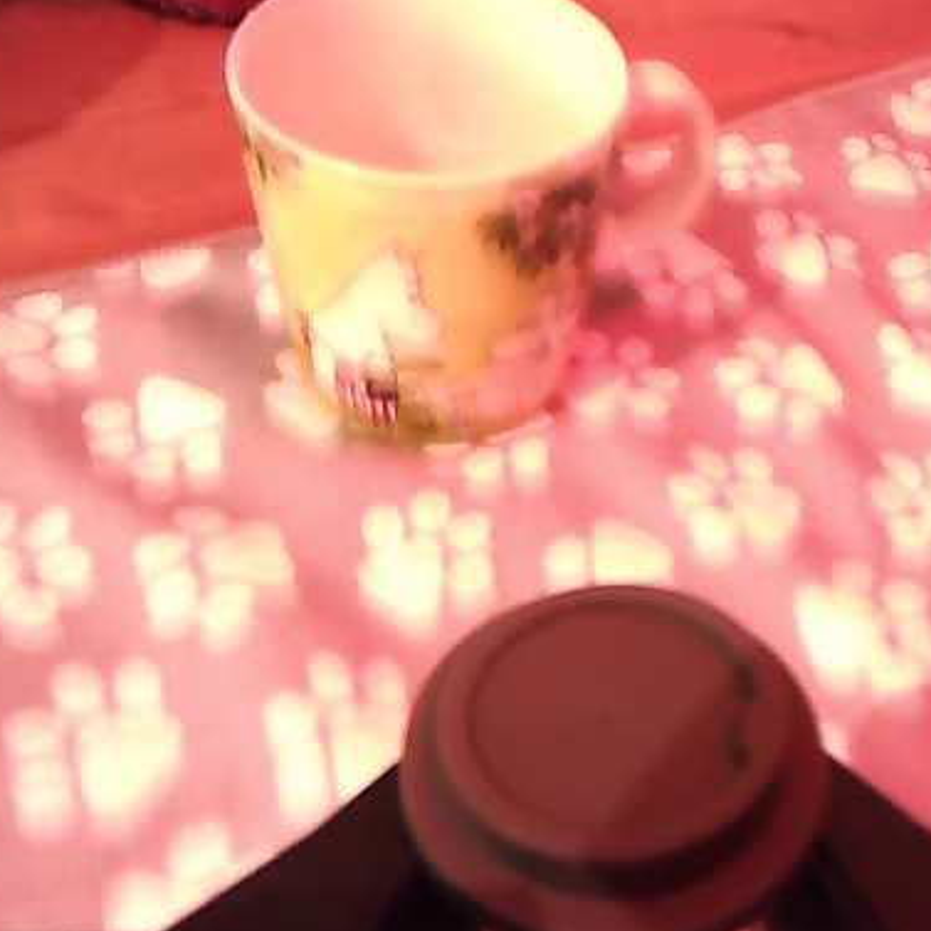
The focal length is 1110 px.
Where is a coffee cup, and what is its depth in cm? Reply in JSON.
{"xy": [428, 198], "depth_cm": 20.5}
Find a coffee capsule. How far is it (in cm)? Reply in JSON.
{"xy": [611, 776], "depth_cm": 8.5}
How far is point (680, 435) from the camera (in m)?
0.27
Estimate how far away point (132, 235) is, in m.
0.31
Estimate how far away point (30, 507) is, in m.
0.24
